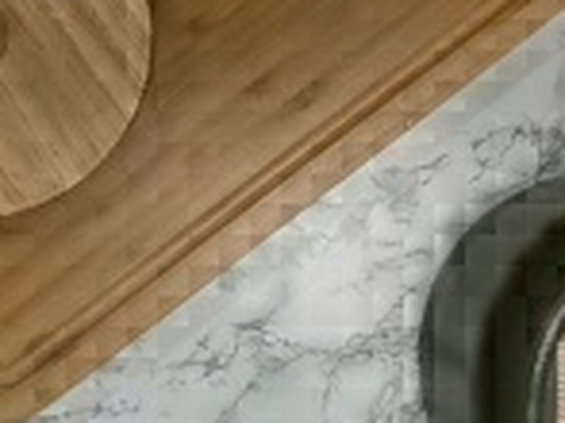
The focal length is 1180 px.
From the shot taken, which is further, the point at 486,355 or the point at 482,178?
the point at 482,178

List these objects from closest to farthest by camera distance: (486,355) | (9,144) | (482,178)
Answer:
(486,355) < (9,144) < (482,178)

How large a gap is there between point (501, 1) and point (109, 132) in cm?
17.3

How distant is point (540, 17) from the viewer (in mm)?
497

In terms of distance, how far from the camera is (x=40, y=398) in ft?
1.618

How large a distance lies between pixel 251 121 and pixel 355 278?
8.3cm

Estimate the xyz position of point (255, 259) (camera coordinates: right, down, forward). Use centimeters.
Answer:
(-1.2, 2.1, 51.4)

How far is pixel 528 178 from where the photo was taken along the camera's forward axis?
516 mm

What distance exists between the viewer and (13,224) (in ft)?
1.616

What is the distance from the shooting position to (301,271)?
0.514 metres

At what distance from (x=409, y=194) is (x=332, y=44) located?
0.243 ft

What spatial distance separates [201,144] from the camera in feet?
1.623

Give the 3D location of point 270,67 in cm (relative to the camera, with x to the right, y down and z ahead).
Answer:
(-0.5, -6.1, 49.5)

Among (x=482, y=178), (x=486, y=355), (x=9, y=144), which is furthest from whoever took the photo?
(x=482, y=178)

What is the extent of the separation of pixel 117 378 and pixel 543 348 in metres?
0.211

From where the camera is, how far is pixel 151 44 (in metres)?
0.493

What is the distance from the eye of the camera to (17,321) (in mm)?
493

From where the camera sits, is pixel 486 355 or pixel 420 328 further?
pixel 420 328

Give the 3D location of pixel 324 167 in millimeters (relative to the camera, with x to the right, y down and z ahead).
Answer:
(18, -19, 496)

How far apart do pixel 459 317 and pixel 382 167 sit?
3.85 inches

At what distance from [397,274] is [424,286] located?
0.50 inches

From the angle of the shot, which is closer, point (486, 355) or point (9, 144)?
point (486, 355)

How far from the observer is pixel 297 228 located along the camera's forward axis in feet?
1.687
